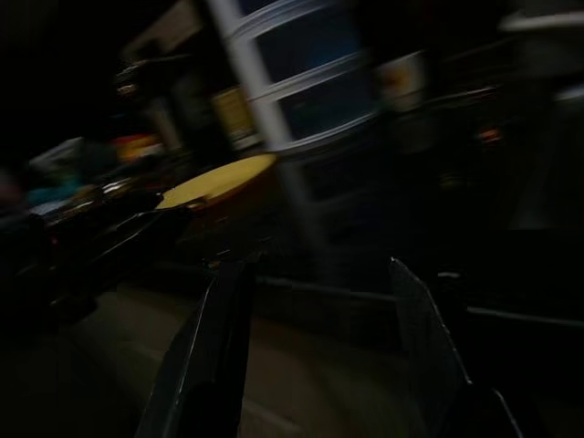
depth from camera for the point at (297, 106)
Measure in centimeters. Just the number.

60

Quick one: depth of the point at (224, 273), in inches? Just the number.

4

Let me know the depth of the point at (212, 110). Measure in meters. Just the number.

0.86

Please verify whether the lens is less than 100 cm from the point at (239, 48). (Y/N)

Y

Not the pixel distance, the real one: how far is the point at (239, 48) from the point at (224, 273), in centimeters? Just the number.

57

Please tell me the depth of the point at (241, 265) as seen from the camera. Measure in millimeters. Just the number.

98

